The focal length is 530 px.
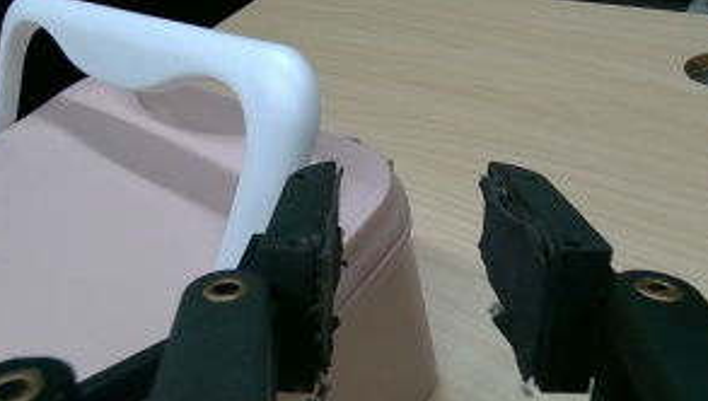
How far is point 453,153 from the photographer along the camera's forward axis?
400 millimetres

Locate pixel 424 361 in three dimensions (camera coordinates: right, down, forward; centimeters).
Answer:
(3.3, 7.6, 25.1)

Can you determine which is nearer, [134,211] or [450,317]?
[134,211]

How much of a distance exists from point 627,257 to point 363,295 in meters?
0.199

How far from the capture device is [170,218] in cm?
19.7

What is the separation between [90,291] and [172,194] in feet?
0.151

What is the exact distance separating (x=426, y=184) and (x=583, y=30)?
240 millimetres

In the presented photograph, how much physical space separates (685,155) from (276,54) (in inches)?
12.58

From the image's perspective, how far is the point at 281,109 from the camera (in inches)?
5.50

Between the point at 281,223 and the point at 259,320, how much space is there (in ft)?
0.063

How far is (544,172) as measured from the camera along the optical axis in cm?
36.5

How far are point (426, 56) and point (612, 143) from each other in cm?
20.2

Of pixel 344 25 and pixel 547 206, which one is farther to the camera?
pixel 344 25

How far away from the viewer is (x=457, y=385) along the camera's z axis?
276 mm

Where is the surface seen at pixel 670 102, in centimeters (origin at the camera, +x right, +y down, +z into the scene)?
(24.0, -7.4, 38.6)

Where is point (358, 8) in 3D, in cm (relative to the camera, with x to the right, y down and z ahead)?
(0.6, -22.8, 61.0)

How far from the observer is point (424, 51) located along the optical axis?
51.1 centimetres

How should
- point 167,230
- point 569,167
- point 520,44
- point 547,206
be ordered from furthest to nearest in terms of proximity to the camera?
point 520,44, point 569,167, point 167,230, point 547,206

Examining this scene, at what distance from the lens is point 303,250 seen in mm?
71

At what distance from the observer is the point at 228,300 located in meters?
0.066

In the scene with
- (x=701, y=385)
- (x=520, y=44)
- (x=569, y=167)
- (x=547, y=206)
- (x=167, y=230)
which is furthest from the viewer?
(x=520, y=44)

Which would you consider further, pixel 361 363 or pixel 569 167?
pixel 569 167

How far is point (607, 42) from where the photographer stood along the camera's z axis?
45.8cm
